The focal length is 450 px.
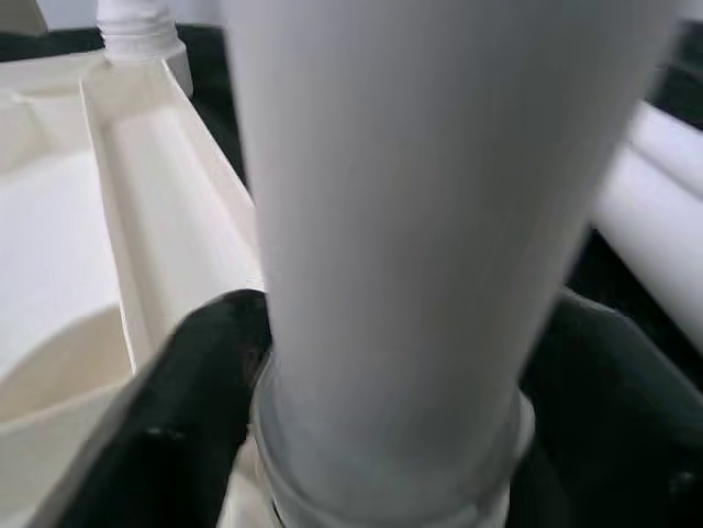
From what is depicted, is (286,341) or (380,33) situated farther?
(286,341)

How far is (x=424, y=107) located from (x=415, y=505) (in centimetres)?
5.5

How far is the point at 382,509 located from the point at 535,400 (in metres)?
0.028

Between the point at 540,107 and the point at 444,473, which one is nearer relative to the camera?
the point at 540,107

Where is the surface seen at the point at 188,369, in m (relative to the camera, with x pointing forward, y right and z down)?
(0.063, -0.023, 0.016)

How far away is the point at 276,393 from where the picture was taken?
70 mm

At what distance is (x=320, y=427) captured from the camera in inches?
2.42

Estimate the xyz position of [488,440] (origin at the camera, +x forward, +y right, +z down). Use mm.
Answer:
(63, 20, 26)

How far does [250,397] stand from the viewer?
0.231 feet

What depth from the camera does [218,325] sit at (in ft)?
0.234

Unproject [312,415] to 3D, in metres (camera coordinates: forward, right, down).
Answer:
(0.061, -0.005, 0.022)

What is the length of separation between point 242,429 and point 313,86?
5.0cm

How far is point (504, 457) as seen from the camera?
6.7 cm

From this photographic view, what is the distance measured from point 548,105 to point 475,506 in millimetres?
58

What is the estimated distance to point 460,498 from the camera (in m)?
0.065

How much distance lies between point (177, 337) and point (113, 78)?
28.4 cm

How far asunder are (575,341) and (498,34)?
0.154ft

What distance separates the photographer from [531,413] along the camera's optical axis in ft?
0.222

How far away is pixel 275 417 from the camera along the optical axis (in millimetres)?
70

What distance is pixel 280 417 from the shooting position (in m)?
0.069

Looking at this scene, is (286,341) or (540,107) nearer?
(540,107)
